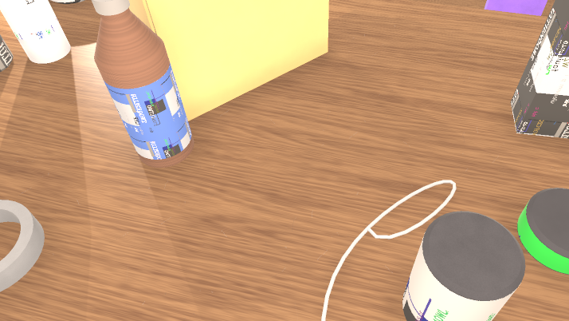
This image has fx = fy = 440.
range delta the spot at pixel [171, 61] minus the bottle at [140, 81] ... 0.075 m.
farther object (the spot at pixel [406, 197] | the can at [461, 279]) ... The spot at pixel [406, 197].
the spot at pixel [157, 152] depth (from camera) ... 0.512 m.
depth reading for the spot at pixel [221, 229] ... 0.470 m.
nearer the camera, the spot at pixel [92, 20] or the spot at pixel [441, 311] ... The spot at pixel [441, 311].
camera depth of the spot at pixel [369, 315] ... 0.399 m.
